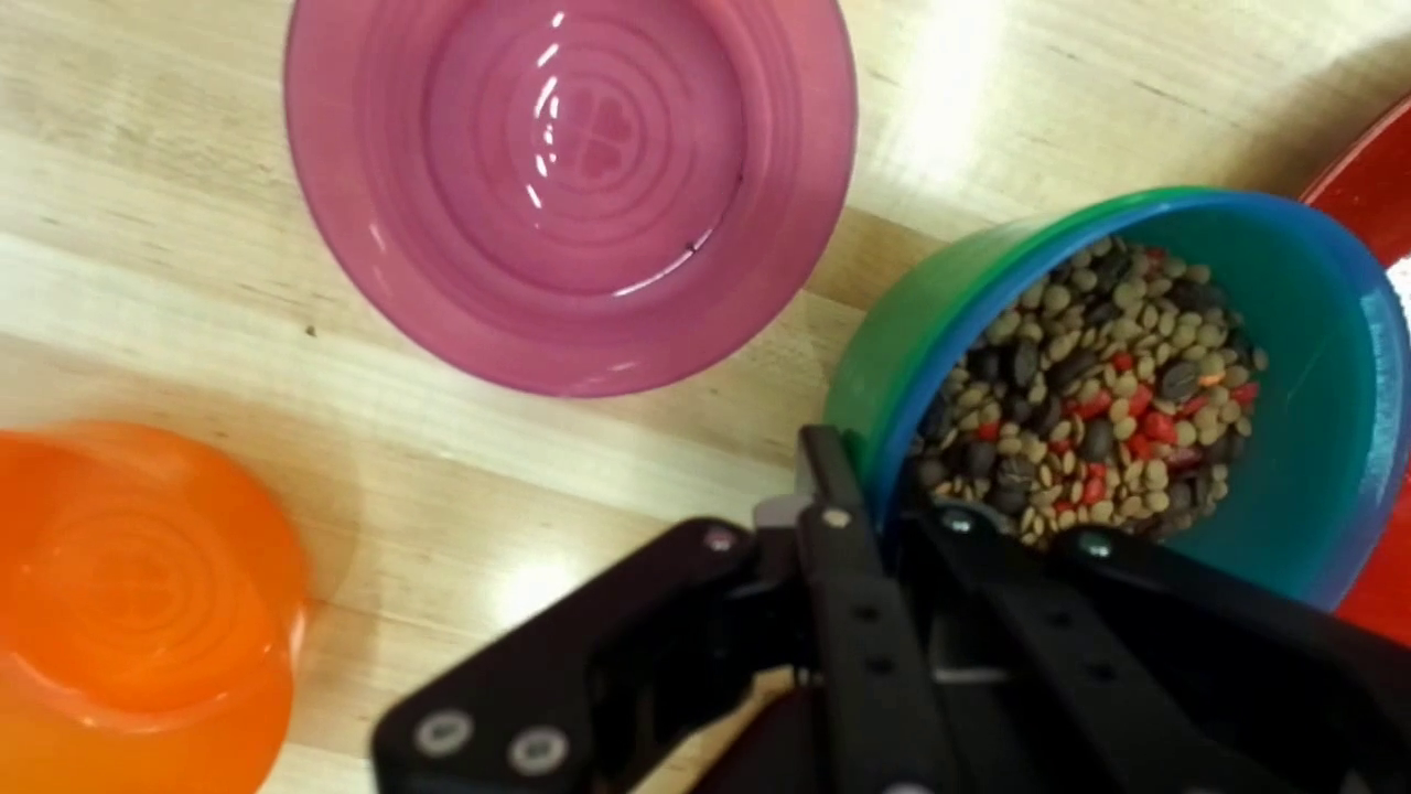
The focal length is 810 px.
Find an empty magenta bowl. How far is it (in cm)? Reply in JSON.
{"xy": [584, 143], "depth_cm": 21.6}
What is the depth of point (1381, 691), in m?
0.091
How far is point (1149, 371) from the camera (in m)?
0.202
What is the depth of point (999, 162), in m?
0.229
